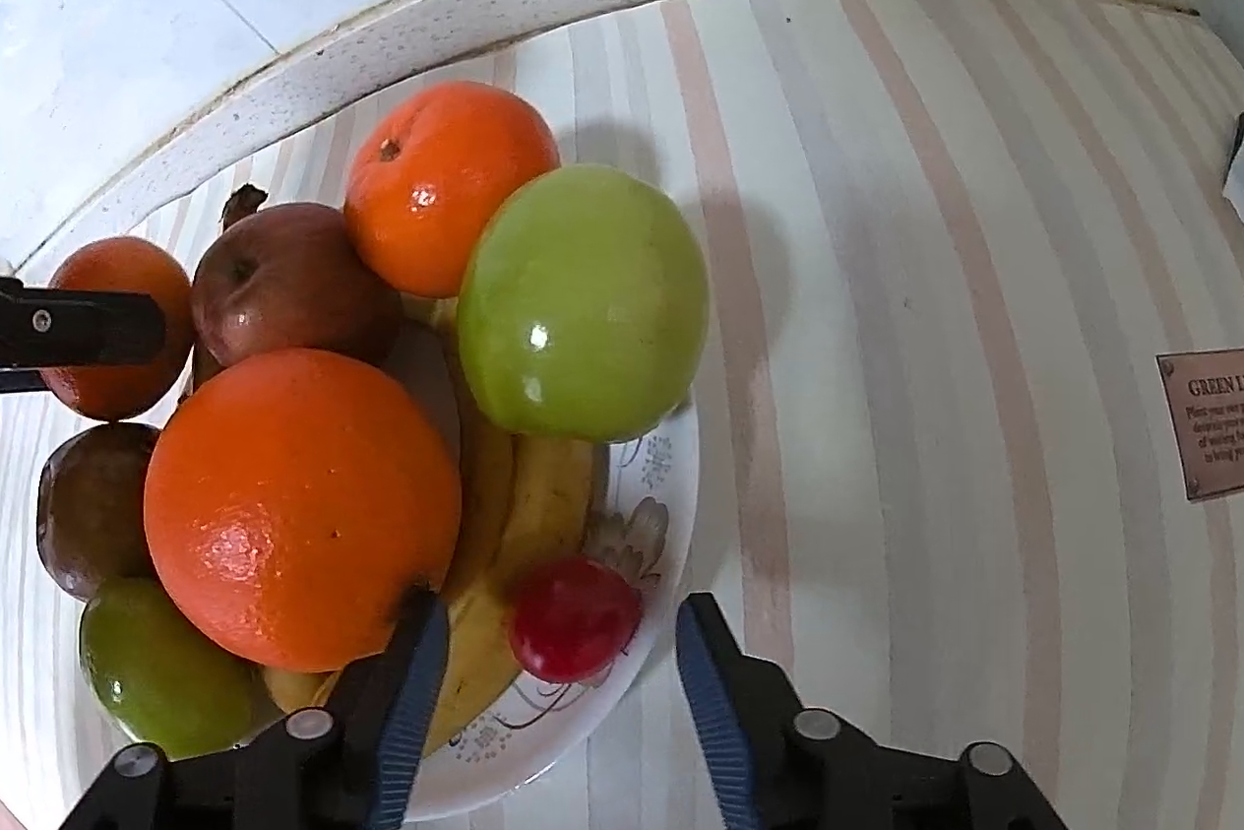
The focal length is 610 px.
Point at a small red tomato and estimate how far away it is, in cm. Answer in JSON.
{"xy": [577, 611], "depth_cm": 13.2}
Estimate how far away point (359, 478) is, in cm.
11.3
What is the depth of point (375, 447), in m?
0.12
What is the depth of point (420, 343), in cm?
18.9
